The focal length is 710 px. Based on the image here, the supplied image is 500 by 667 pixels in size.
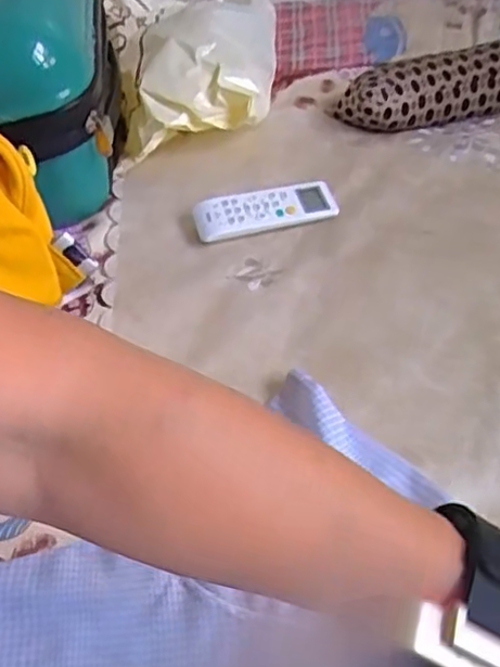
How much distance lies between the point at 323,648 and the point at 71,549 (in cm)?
17.8

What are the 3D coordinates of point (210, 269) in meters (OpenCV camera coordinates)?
(-0.035, -0.056, 0.648)

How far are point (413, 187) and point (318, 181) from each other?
0.309 feet

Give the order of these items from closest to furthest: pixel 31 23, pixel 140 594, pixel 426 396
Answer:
1. pixel 140 594
2. pixel 426 396
3. pixel 31 23

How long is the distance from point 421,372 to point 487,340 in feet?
0.201

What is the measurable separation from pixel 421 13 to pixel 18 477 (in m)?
0.849

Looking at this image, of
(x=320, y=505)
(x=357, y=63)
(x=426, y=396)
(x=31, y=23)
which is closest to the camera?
(x=320, y=505)

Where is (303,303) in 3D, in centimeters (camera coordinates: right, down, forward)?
(4.5, -2.5, 60.7)

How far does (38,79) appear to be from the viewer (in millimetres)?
613

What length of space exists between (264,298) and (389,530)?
0.382m

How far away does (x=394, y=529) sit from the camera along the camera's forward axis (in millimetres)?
252

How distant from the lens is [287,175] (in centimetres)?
71.4

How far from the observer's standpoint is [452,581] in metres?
0.246

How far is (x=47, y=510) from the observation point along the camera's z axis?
24.0 cm

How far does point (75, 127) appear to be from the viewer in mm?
644

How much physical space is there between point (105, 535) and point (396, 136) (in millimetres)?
622

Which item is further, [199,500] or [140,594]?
[140,594]

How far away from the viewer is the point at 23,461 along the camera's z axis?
224 mm

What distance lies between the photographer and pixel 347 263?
0.632m

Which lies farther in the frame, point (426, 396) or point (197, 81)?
point (197, 81)

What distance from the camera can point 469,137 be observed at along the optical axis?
2.446 ft

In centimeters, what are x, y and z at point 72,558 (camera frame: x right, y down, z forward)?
(-11.8, 14.9, 45.9)

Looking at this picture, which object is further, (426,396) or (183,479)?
(426,396)
